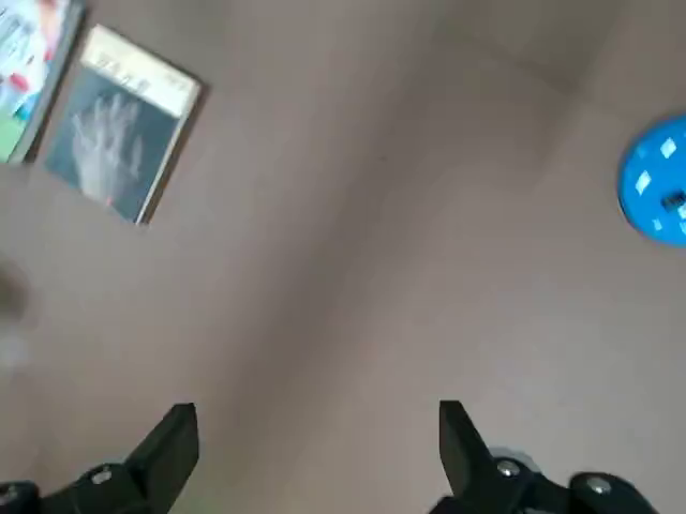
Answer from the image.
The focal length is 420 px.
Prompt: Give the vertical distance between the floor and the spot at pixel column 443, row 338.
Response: ~0.0 in.

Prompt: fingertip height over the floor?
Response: ~14.8 in.

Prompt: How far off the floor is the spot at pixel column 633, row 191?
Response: ~0.7 in.

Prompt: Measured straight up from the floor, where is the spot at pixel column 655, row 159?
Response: ~0.8 in.

